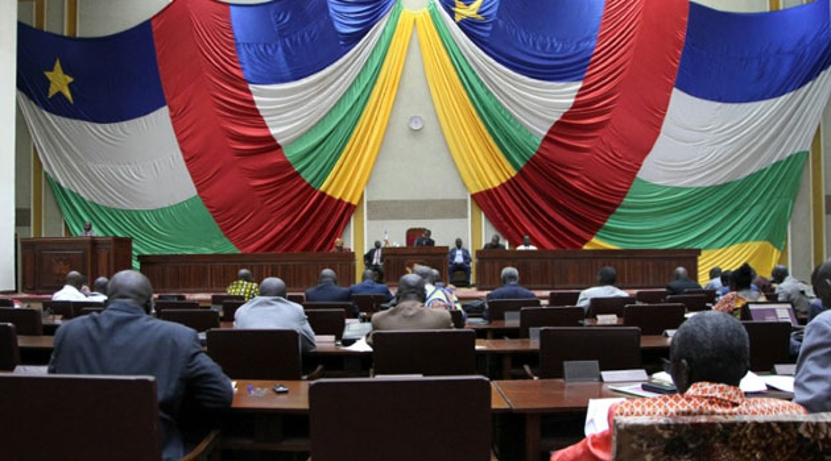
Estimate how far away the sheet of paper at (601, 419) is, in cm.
196.1
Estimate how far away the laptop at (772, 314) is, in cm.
390.8
